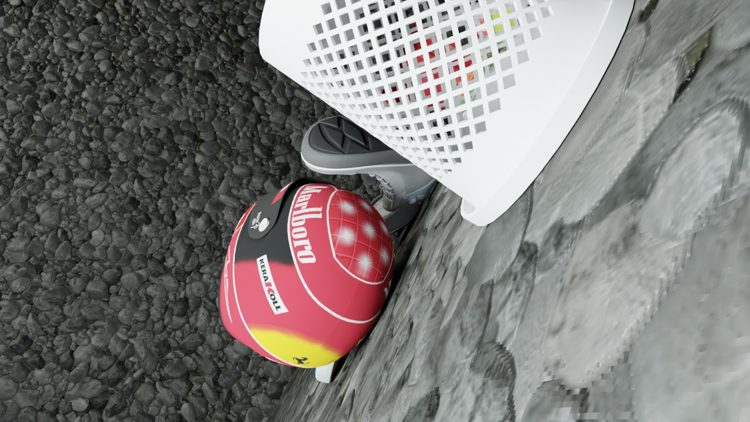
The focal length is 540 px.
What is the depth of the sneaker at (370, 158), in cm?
75.9
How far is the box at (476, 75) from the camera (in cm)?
74.0
